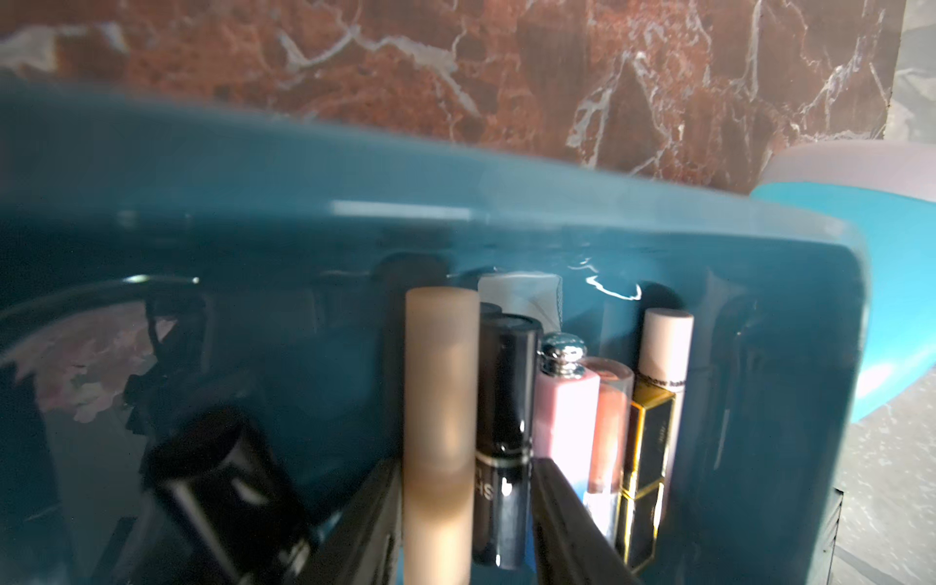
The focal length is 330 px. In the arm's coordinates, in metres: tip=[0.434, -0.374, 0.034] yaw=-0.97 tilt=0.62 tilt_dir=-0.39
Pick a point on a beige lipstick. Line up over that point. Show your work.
Beige lipstick: at (441, 405)
Spot straight below the gripper: (466, 476)
Offset right in the picture ≈ -0.009 m
Offset up in the picture ≈ 0.024 m
Picture right, in the arm's axes = (cos(yaw), sin(yaw)) = (cos(-0.97), sin(-0.97)) = (0.565, -0.825)
Picture up, in the arm's axes = (-sin(yaw), cos(yaw)) = (0.825, 0.565)
Move = offset right × picture right + offset up × picture up = -0.009 × (0.565, -0.825) + 0.024 × (0.825, 0.565) = (0.015, 0.021) m
Target = tip + move = (0.434, -0.374) + (0.015, 0.021) = (0.449, -0.353) m
Length of the move = √(0.015² + 0.021²) = 0.026 m
Already lined up (within 0.02 m)? 0.026 ≥ 0.02, so no
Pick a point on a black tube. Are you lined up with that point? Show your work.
Black tube: at (506, 405)
Spot straight below the gripper: (466, 476)
Offset right in the picture ≈ 0.013 m
Offset up in the picture ≈ 0.018 m
Picture right, in the arm's axes = (cos(yaw), sin(yaw)) = (cos(-0.97), sin(-0.97)) = (0.565, -0.825)
Picture up, in the arm's axes = (-sin(yaw), cos(yaw)) = (0.825, 0.565)
Move = offset right × picture right + offset up × picture up = 0.013 × (0.565, -0.825) + 0.018 × (0.825, 0.565) = (0.022, -0.001) m
Target = tip + move = (0.434, -0.374) + (0.022, -0.001) = (0.456, -0.375) m
Length of the move = √(0.022² + (-0.001)²) = 0.022 m
Lined up (within 0.02 m)? 0.022 ≥ 0.02, so no
